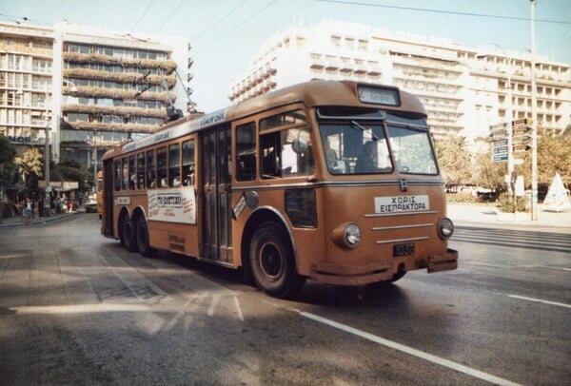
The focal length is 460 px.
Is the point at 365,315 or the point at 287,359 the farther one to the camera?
the point at 365,315

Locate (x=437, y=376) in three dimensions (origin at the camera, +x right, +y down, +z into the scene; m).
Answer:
(1.25, 1.51, 3.82)

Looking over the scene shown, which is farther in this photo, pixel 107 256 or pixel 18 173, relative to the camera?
pixel 18 173

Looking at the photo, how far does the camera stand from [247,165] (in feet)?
24.0

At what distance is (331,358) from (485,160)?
160 feet

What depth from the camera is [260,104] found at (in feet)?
23.1

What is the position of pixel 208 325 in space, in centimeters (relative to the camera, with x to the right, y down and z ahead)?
(-89, 153, 537)

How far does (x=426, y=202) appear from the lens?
6.61 meters

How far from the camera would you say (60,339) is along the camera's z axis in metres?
4.96

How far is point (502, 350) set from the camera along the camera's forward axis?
445 cm

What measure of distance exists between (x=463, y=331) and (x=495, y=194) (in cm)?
5215

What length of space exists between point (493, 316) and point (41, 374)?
4.94 meters

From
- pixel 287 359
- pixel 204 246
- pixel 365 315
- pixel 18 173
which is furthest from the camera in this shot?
pixel 18 173

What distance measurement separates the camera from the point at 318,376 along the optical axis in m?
3.86

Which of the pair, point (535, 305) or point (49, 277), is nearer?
point (535, 305)

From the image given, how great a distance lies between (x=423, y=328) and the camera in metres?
5.15

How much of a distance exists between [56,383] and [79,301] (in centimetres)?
307

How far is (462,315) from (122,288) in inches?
206

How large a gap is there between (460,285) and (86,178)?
226ft

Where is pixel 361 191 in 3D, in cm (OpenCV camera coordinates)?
(97, -2, 595)

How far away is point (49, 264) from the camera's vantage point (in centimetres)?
1052

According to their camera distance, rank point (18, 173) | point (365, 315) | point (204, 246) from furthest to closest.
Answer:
point (18, 173) → point (204, 246) → point (365, 315)

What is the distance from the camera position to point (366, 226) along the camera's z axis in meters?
5.90
